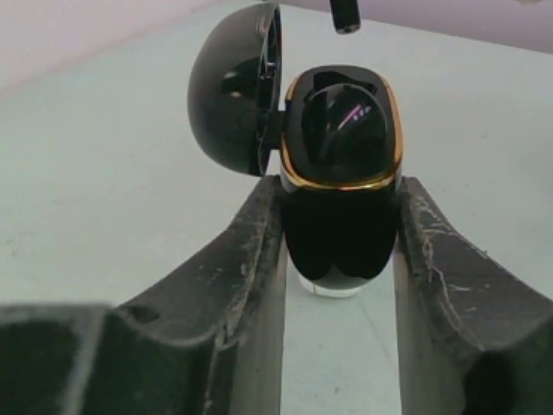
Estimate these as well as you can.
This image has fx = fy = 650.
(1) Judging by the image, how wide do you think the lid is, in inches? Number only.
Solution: 0.6
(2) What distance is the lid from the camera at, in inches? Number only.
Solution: 4.3
